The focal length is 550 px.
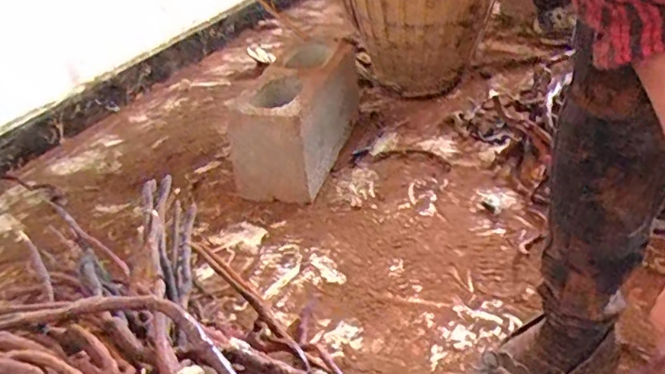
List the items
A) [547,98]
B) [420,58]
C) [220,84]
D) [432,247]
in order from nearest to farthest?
[432,247] < [547,98] < [420,58] < [220,84]

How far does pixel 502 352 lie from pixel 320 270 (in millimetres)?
341

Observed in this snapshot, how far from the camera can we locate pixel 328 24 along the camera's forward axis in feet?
7.70

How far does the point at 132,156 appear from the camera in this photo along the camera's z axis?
1426 millimetres

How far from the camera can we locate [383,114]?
140.2 cm

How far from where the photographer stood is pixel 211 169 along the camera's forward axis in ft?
4.16

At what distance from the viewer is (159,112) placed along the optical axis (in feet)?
5.36

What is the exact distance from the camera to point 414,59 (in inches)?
54.15

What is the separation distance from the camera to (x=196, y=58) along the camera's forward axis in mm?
2091

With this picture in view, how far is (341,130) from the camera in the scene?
4.196 feet

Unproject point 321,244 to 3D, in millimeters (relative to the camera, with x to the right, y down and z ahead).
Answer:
(-20, 103, 983)

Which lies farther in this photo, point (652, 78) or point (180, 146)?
point (180, 146)

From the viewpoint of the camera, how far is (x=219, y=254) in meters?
0.97

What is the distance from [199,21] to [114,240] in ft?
4.09

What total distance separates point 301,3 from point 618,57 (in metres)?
2.39

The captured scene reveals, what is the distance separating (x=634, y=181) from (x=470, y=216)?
0.51 m

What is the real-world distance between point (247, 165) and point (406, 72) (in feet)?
1.83

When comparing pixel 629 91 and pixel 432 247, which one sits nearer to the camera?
pixel 629 91

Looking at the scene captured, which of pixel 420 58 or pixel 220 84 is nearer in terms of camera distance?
pixel 420 58

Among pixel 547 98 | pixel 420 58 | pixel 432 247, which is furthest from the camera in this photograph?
pixel 420 58

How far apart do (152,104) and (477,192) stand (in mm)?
1067

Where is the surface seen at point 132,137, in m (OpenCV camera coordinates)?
(-0.551, -0.138, 1.517)

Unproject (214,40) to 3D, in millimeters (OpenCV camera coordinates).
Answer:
(-459, -569, 2146)
